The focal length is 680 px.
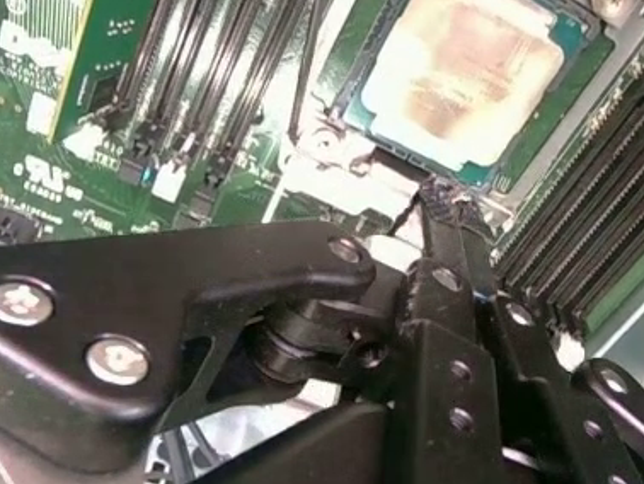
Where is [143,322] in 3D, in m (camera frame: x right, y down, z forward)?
(-0.020, 0.009, 0.078)

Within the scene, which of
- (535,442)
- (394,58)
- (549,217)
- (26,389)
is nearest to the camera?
(26,389)

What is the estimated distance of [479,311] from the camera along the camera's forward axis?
4.93 inches

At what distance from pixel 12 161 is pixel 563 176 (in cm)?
16.4

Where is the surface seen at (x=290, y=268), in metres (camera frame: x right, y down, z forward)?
(-0.005, 0.004, 0.103)

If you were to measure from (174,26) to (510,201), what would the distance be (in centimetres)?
10.6

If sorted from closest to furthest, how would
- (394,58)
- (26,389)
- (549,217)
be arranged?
(26,389)
(394,58)
(549,217)

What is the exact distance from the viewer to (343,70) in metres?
0.185

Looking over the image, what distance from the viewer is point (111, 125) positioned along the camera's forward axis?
19.1cm

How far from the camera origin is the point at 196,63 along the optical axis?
188mm

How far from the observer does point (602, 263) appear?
0.210 metres

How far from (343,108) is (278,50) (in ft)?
0.075

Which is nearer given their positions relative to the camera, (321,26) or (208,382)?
(208,382)

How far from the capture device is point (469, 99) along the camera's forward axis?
0.587 ft

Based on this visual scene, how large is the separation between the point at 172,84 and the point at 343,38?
0.158 ft

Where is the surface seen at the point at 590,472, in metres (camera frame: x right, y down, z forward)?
(0.033, 0.029, 0.080)

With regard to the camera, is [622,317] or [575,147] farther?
[622,317]

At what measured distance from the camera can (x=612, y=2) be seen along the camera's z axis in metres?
0.165

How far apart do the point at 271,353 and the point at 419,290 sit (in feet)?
0.088

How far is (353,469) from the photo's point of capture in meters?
0.074

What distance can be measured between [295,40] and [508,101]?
0.059 meters

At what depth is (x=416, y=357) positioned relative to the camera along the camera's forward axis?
0.090 metres

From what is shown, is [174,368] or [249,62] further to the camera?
[249,62]
